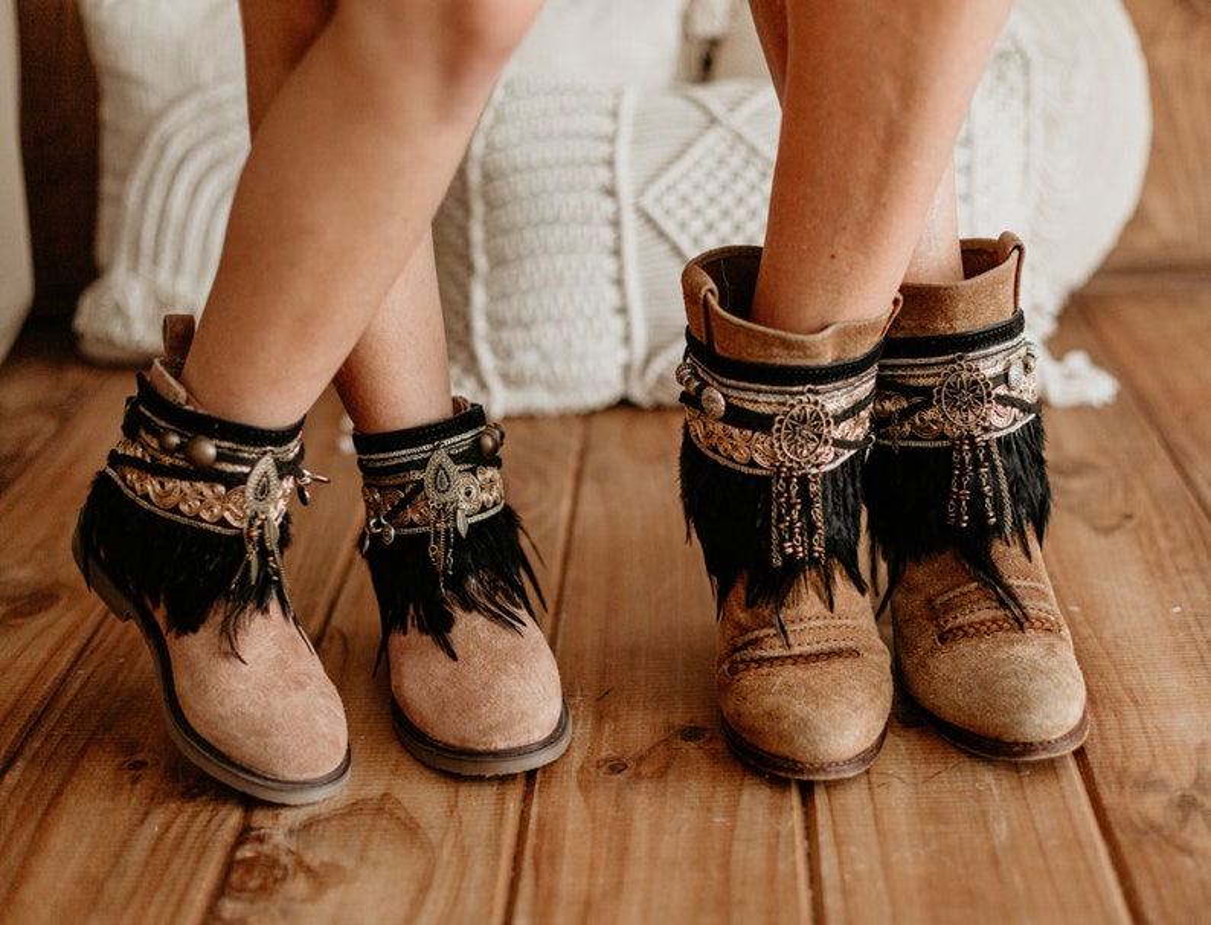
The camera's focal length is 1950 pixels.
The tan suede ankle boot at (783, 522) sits 110.3 centimeters from the camera.
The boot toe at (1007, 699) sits 109.0 centimeters from the camera.
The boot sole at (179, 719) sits 109.5 centimeters from the camera.
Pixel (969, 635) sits 112.6 centimeters from the camera.
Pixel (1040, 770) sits 109.3 centimeters from the camera.
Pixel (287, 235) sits 99.8 centimeters from the camera.
